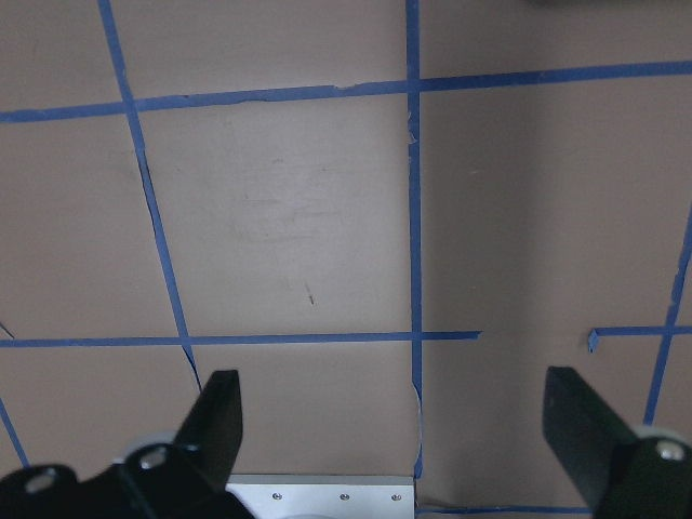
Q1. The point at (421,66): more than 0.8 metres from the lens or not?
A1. No

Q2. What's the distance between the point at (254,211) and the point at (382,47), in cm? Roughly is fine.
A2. 18 centimetres or so.

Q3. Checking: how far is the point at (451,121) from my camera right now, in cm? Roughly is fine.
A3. Its depth is about 41 centimetres.

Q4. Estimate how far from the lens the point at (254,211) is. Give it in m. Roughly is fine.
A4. I'd say 0.46 metres.

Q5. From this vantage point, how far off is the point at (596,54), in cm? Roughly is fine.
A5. Estimated at 39 centimetres.

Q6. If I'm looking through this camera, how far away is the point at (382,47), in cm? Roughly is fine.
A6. Around 39 centimetres.

